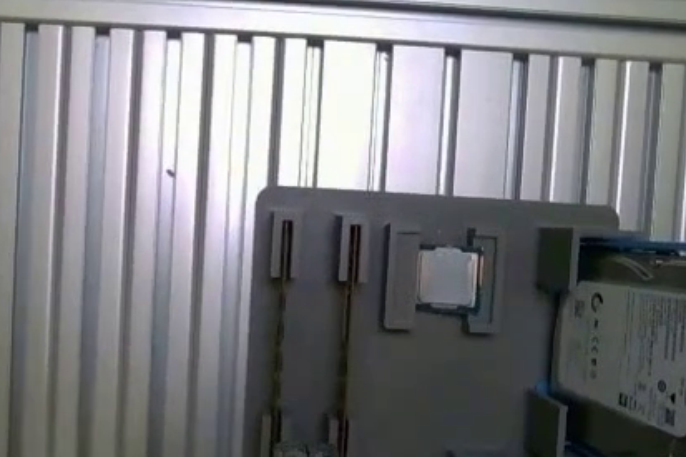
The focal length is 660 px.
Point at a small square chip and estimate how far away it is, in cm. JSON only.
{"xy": [447, 280], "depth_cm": 35.9}
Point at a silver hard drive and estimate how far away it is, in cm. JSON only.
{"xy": [666, 353], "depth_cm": 27.5}
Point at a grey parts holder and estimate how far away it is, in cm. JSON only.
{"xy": [424, 394], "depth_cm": 36.9}
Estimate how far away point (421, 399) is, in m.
0.37
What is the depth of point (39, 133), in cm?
36.5
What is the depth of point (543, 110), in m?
0.37
